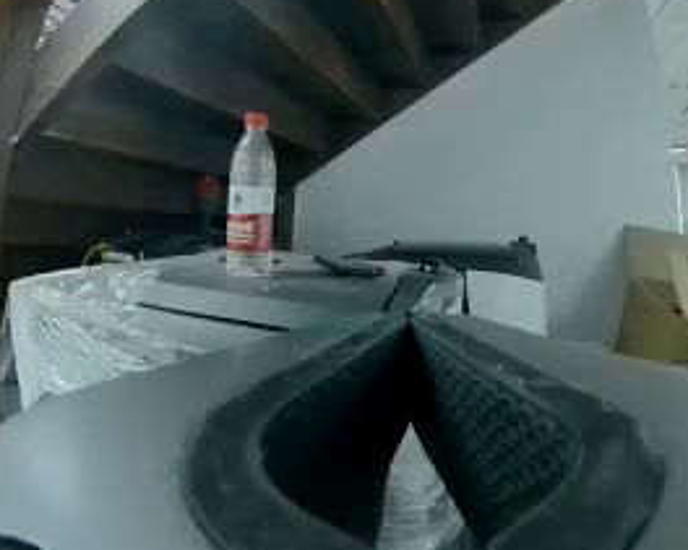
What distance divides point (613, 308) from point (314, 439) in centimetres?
180.4

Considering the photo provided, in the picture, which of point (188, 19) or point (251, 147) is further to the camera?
point (188, 19)

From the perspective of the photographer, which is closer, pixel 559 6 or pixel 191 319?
pixel 191 319

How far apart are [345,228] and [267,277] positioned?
1.27 metres

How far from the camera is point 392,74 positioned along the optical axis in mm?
1399

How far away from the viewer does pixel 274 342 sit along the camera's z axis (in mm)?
106

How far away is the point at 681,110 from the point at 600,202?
285.9 cm

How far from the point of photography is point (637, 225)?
1402mm

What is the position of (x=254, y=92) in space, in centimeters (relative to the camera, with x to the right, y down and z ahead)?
(-29.2, -54.1, 111.5)

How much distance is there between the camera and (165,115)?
107.4 centimetres

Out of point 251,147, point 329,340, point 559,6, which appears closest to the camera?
point 329,340

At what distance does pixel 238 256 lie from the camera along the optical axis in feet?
1.75

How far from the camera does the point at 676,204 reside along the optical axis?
1.33 m

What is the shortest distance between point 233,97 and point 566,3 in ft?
4.83

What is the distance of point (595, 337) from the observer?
60.72 inches

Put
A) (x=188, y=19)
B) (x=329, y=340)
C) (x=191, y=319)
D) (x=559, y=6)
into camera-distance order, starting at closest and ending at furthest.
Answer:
(x=329, y=340) → (x=191, y=319) → (x=188, y=19) → (x=559, y=6)

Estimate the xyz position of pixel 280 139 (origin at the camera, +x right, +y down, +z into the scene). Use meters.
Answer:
(-0.246, -0.486, 1.399)

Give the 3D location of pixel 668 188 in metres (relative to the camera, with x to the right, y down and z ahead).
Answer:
(1.364, -0.262, 1.329)

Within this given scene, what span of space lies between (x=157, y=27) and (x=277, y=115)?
58.1 centimetres

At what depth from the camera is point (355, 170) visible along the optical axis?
5.629ft

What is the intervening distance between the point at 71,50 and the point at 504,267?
1.24 m

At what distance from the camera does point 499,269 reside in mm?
1141

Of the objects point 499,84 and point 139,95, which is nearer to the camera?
point 139,95
